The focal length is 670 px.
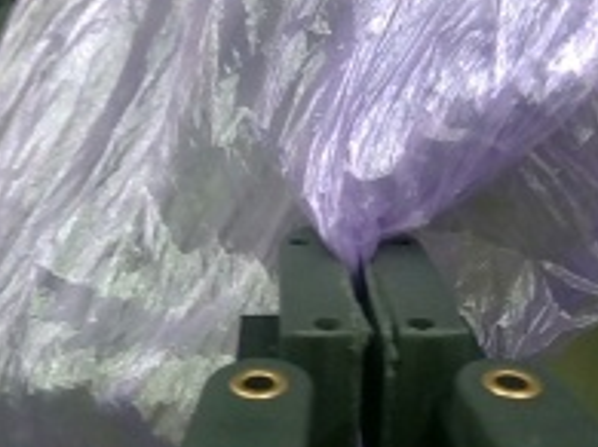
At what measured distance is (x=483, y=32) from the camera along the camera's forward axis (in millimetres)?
102

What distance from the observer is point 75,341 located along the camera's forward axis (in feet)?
0.356

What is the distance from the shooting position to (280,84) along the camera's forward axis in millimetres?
118

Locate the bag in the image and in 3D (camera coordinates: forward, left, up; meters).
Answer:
(256, 105), at (0.118, 0.007, 0.020)

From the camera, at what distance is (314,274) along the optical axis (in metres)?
0.090

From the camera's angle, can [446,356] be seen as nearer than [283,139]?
Yes

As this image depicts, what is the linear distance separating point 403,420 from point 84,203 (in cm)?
7.5

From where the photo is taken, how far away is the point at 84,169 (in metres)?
0.130

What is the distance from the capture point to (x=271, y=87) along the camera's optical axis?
11.8 centimetres

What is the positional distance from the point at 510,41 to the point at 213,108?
2.04 inches

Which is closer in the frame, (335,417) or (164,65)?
(335,417)

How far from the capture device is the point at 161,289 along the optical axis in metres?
0.109

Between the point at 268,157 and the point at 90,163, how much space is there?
1.57 inches

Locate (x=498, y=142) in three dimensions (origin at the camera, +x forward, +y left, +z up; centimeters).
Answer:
(9.6, -2.8, 1.1)

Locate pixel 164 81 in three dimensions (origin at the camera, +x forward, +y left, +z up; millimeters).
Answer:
(131, 26, 28)

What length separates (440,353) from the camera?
0.077 meters

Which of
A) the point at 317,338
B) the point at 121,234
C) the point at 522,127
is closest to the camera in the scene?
the point at 317,338

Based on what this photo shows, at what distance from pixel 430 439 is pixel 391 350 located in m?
0.013
